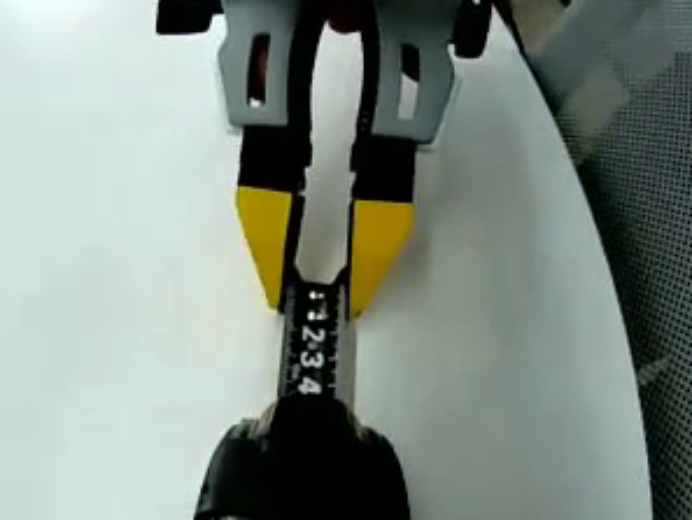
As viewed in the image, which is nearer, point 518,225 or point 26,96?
point 518,225

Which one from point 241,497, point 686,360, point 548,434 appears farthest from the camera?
point 686,360

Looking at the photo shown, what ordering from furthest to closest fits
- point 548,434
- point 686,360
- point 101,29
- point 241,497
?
point 101,29
point 686,360
point 548,434
point 241,497

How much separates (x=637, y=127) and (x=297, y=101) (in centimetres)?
22.2

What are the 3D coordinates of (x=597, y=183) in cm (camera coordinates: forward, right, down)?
(28.8, 16.2, -5.4)

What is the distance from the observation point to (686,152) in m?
0.225

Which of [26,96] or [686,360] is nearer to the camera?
[686,360]

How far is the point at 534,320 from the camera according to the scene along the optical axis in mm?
205

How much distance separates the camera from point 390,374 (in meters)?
0.187

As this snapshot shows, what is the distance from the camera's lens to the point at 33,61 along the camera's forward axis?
31.7 cm

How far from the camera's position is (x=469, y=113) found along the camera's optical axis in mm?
285

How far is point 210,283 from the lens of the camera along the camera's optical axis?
205mm

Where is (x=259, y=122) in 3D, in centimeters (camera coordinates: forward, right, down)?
(17.0, -3.0, -4.9)

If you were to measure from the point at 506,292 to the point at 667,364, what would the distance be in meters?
0.098

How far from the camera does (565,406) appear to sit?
18.3 centimetres

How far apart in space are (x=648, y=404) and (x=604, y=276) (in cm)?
6.9

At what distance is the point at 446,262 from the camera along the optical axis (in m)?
0.219

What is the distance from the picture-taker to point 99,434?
0.163 meters

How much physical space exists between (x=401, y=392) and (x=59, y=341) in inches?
5.72

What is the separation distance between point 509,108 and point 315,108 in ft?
0.398

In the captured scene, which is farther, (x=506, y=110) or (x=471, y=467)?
(x=506, y=110)

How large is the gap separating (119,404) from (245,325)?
60mm

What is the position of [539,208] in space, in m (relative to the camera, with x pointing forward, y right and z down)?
(0.243, 0.100, -0.029)
